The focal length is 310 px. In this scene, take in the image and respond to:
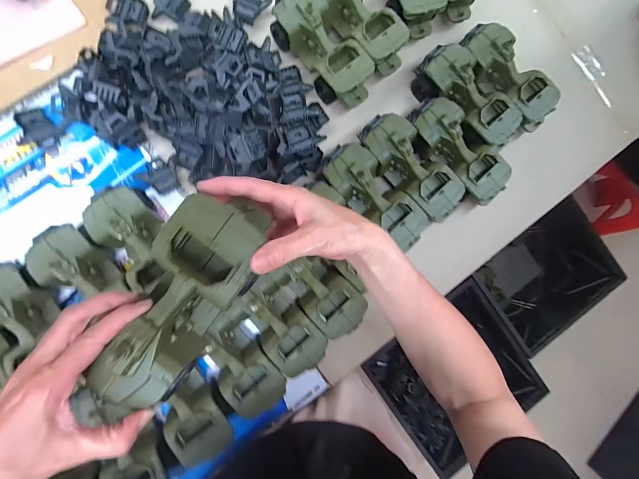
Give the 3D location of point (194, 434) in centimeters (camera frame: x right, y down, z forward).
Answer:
(-17.0, 26.7, 42.9)

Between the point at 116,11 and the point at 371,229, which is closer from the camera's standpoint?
the point at 371,229

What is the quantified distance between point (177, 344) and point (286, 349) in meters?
0.23

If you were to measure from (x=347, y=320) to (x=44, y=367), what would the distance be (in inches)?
13.39

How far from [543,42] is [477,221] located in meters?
0.35

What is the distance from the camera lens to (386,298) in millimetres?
306

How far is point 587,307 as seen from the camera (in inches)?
38.98

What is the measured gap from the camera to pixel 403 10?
493 millimetres

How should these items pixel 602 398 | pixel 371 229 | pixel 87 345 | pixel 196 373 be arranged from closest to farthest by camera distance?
pixel 87 345 → pixel 371 229 → pixel 196 373 → pixel 602 398

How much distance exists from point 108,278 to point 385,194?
43.6cm

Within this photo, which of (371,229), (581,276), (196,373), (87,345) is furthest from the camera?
(581,276)

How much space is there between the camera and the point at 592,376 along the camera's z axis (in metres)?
1.29

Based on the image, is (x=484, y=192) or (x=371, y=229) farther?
(x=484, y=192)

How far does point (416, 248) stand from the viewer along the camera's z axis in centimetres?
78.8

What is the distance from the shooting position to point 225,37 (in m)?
0.50

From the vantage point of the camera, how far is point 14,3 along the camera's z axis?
0.48 m

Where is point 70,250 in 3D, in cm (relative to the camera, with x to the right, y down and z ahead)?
(-33.6, 1.5, 42.4)

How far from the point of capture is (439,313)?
29.6cm

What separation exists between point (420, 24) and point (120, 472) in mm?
795

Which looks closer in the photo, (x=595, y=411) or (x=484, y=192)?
(x=484, y=192)

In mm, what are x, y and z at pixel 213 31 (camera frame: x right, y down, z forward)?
(-166, -329, 496)

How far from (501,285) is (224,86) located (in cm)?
118.6

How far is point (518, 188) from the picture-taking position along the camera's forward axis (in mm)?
599
